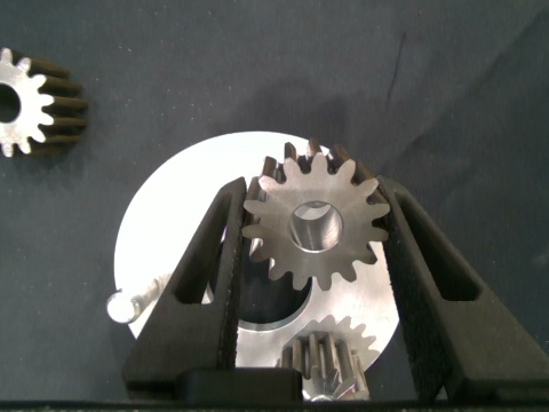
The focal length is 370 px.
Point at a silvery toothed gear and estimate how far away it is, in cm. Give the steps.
Position in the image: (20, 101)
Opposite edges: (18, 54), (18, 147)
Span in the image = 147 - 54 = 93 px
Real span: about 3.7 cm
Distance = focal length * real span / span in the image = 370 * 3.7 / 93 = 14.7 cm
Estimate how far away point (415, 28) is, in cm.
15.4
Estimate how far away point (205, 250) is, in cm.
9.2
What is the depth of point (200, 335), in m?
0.070
